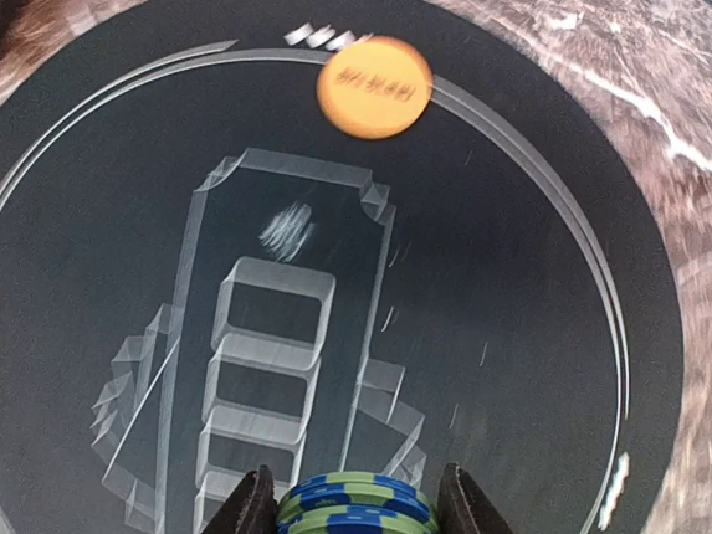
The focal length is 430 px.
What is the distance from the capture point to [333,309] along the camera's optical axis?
0.184 m

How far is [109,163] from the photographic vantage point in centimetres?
18.0

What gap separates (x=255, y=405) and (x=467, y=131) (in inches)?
6.31

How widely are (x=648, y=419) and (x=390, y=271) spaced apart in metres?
0.172

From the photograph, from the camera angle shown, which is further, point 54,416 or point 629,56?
point 629,56

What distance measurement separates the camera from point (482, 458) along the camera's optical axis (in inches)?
7.33

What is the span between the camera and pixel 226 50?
0.185 m

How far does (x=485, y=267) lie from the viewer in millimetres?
188

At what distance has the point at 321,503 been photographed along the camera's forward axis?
3.18 inches

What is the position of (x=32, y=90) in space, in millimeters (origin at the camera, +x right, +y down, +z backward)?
(-182, -101, -179)

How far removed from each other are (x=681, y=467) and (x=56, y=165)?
0.405 meters

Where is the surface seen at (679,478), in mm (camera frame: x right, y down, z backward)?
(208, 135, -195)

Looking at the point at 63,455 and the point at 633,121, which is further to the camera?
the point at 633,121

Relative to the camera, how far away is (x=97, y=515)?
0.575 feet

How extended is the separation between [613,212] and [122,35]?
0.906 ft

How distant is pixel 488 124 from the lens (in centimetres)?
19.0

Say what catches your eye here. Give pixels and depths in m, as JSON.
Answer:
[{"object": "orange disc", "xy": [372, 87], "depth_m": 0.185}]
